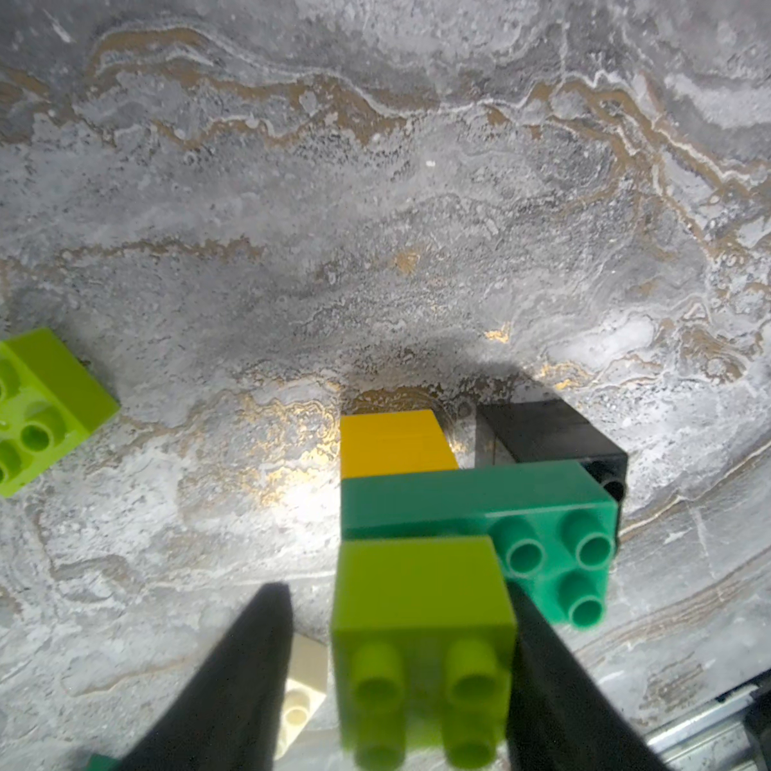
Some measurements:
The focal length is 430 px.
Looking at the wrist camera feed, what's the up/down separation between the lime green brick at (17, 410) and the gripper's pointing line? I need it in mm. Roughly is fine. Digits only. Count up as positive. 26
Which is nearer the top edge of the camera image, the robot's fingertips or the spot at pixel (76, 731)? The robot's fingertips.
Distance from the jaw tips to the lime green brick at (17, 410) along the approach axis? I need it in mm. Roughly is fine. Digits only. 38
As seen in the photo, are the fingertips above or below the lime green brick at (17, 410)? Below.
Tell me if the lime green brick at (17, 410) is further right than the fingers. No.
